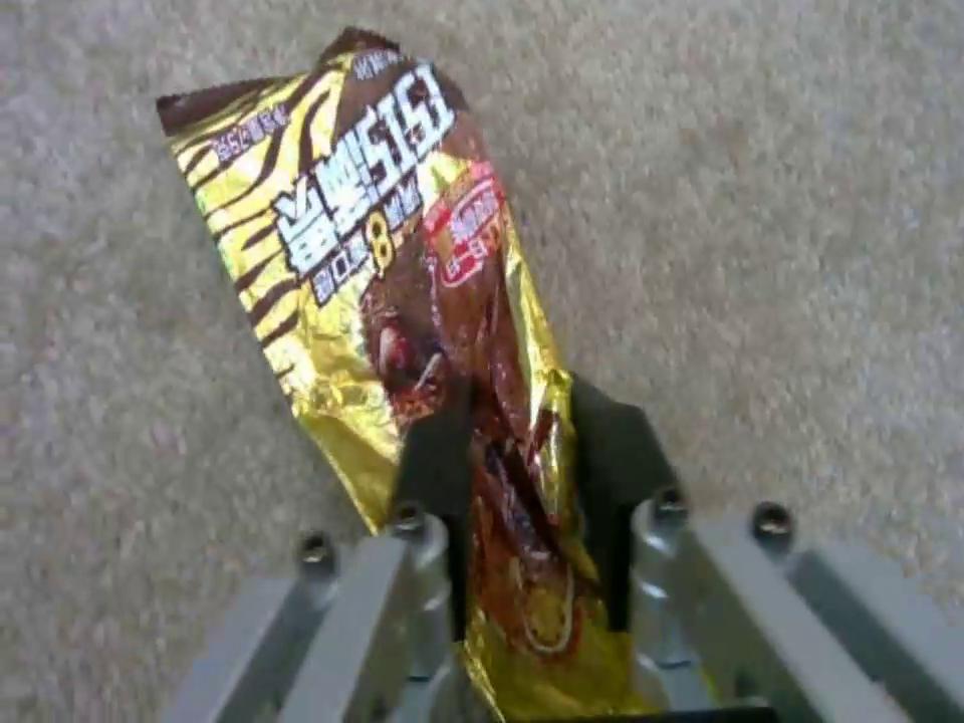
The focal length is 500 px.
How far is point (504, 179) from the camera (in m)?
0.148
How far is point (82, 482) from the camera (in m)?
0.113
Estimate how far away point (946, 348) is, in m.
0.150
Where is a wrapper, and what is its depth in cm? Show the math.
Location: (349, 194)
Edges: (317, 442), (550, 336)
Span in pixels = sqrt((550 - 317)**2 + (442 - 336)**2) = 256 px
Actual span ~ 5.8 cm
Depth = focal length * actual span / span in pixels = 500 * 5.8 / 256 = 11.3 cm
